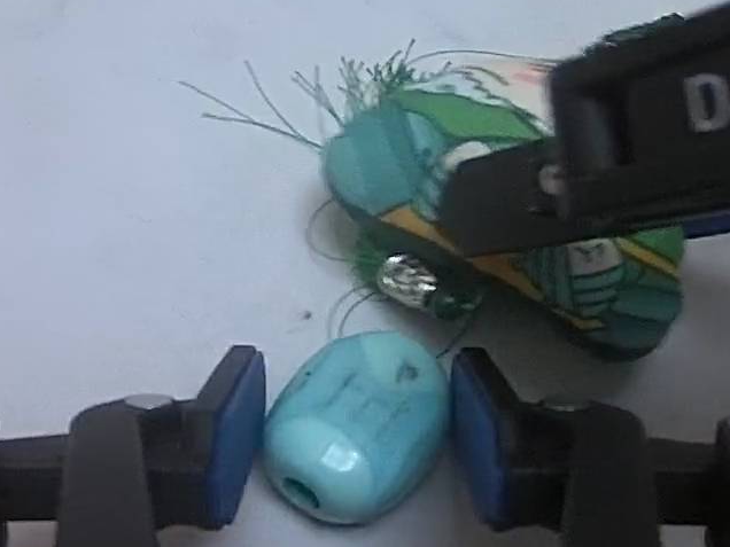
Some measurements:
If the photo is cropped starting at the lower edge, would the green stuffed dumpling toy be removed before the turquoise bead-like charm? No
A scanner reads this picture one horizontal line at a time, beginning with the top line. Which of the turquoise bead-like charm or the green stuffed dumpling toy does it reach first? The green stuffed dumpling toy
